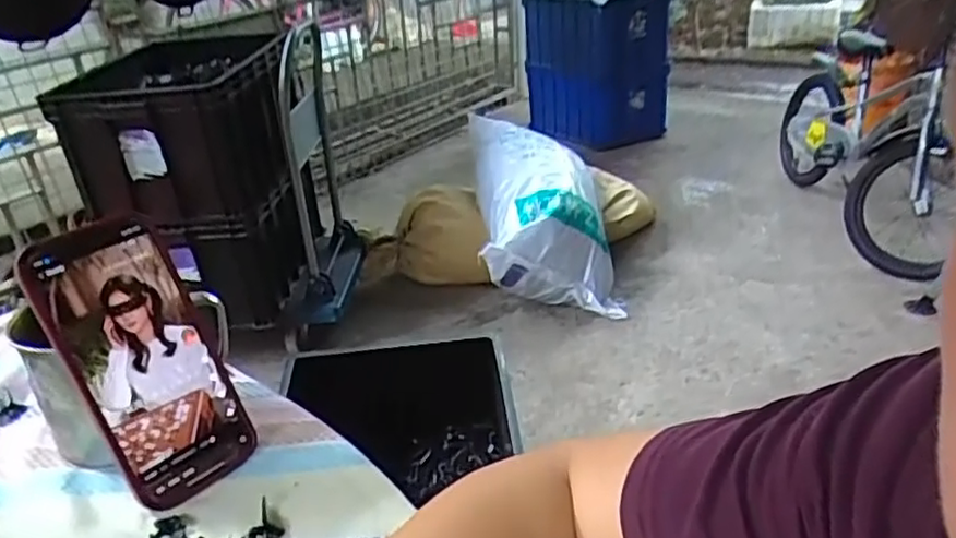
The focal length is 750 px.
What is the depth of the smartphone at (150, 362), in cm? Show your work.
Edges: (69, 230), (212, 486)
Real size across the line of sight ≈ 16.5 cm
Apparent size = sqrt((212 - 69)^2 + (486 - 230)^2) = 293 px
Distance = focal length * real size / apparent size = 750 * 16.5 / 293 = 42.2 cm
